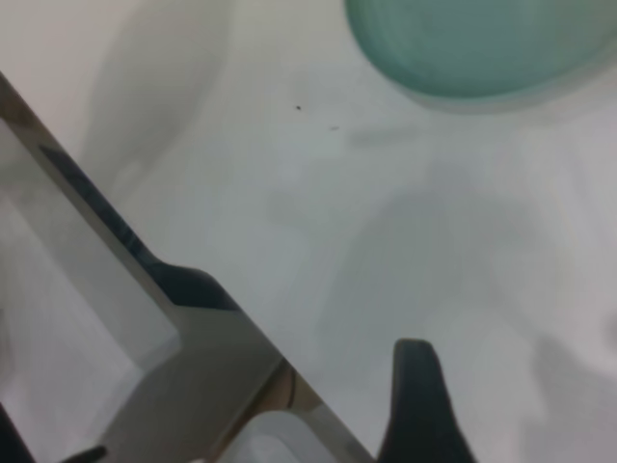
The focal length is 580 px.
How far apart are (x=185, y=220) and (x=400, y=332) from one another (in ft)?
0.616

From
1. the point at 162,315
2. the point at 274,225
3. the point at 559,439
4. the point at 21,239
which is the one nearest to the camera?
the point at 559,439

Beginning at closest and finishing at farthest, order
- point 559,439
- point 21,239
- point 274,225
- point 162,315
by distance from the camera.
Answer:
point 559,439 → point 274,225 → point 162,315 → point 21,239

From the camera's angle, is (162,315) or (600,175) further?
(162,315)

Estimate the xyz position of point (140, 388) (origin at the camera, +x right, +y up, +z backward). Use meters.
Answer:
(-0.249, -0.232, -0.902)

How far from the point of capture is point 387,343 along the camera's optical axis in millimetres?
354

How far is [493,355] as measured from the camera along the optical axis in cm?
32.5

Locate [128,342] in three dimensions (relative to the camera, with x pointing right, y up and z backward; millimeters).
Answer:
(-268, -164, -907)

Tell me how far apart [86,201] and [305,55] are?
0.752m

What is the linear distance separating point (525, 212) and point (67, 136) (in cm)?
39.2

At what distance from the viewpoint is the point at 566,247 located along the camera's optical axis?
31.7 centimetres

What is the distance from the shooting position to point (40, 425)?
0.959 meters

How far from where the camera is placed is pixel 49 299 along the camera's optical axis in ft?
3.264

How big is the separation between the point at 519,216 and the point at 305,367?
16.0 cm

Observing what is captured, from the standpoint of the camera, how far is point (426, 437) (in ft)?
0.289

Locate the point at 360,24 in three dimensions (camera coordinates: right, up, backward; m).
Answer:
(0.037, 0.137, -0.381)

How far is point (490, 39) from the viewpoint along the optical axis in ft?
1.152

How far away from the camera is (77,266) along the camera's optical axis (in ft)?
3.236

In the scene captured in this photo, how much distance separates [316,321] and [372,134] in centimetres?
12.7

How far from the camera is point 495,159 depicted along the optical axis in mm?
343

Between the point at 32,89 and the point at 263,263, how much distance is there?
31.8 cm

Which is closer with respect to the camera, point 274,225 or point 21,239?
point 274,225
